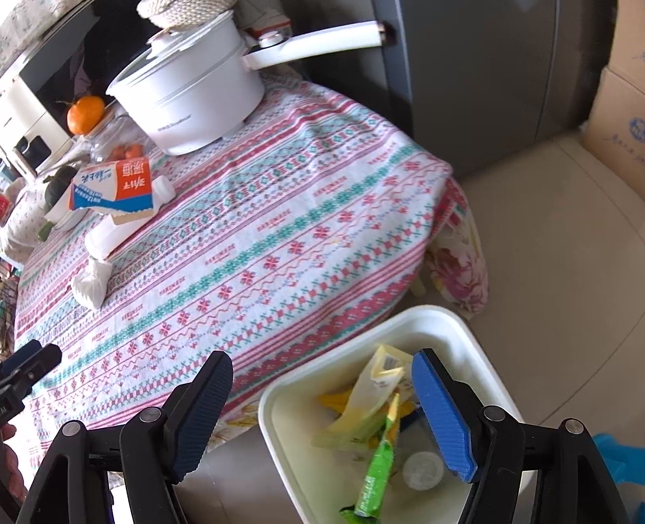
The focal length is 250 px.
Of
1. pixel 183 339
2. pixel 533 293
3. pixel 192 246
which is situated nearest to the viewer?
pixel 183 339

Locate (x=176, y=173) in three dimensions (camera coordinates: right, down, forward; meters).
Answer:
(-0.234, -0.154, 0.396)

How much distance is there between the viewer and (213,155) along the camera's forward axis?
0.386m

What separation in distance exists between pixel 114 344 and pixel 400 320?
0.340 m

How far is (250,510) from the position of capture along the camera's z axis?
16.04 inches

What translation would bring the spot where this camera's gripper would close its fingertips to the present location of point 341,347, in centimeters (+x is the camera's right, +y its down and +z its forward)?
(1.6, 3.7, 13.8)

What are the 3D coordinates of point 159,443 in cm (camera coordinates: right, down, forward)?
(-4.7, 5.0, 6.1)

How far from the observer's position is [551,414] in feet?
1.082

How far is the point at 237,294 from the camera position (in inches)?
10.59

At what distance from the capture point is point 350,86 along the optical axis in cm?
52.7

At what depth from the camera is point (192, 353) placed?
0.826 feet

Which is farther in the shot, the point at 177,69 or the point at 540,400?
the point at 540,400

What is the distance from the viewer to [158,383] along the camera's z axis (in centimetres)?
24.5

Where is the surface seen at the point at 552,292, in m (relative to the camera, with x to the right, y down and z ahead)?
(0.442, 0.044, 0.424)

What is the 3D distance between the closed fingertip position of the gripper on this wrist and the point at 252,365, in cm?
13.6

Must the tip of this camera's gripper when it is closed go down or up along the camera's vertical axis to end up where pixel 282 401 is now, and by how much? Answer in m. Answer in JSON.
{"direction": "down", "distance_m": 0.102}

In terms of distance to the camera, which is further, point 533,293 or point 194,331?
point 533,293

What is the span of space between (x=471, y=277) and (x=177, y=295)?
14.40 inches

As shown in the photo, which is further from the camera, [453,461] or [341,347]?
[341,347]

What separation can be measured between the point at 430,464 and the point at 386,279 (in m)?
0.236

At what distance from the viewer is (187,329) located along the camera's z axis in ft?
0.874

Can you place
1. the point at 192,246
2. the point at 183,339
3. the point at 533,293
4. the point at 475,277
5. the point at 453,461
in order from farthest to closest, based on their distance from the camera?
1. the point at 533,293
2. the point at 475,277
3. the point at 192,246
4. the point at 183,339
5. the point at 453,461

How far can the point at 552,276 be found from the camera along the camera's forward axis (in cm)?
43.7

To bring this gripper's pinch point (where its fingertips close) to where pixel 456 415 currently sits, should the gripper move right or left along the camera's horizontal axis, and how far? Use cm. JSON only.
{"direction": "right", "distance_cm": 3.8}

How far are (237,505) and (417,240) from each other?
0.594 meters

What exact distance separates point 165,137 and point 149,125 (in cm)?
3.6

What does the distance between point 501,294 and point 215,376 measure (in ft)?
1.676
